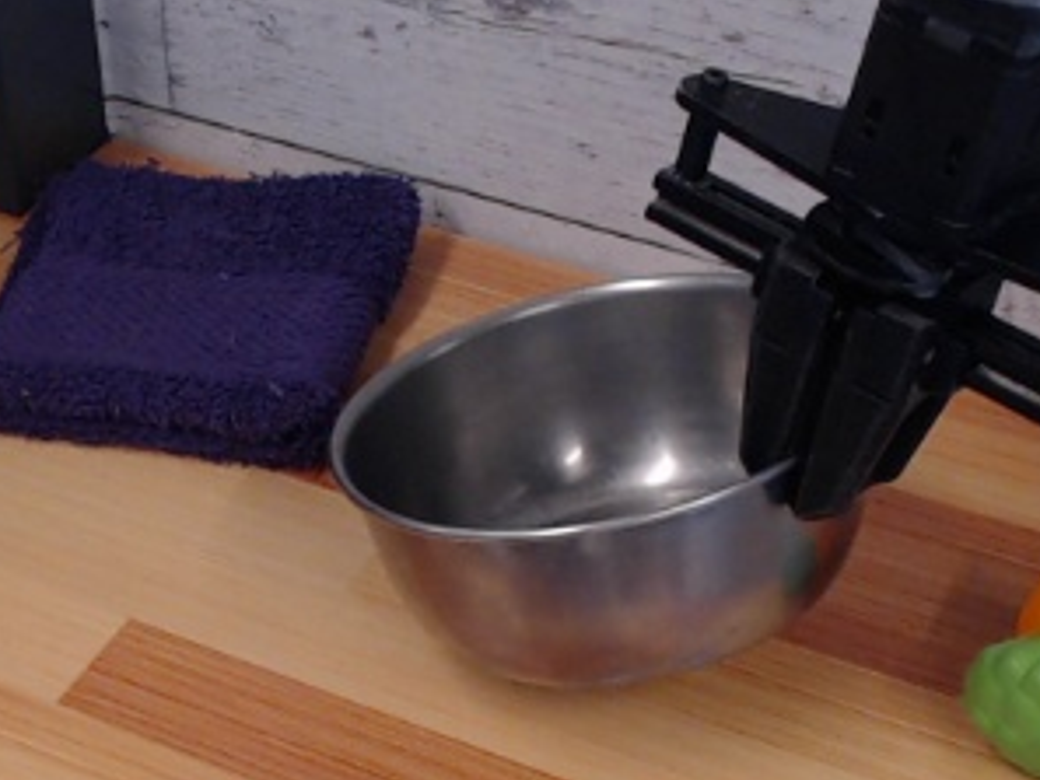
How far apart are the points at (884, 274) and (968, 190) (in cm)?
3.1
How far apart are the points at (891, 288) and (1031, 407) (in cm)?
3.3
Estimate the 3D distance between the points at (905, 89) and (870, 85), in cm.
0.7
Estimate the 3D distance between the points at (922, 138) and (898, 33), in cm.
1.8
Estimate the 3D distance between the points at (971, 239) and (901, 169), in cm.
1.7
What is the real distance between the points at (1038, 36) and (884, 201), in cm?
4.0
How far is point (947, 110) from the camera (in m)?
0.357
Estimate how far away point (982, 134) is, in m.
0.354
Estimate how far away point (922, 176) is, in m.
0.365
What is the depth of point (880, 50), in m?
0.360
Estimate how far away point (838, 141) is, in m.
0.375
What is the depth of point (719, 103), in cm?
39.3
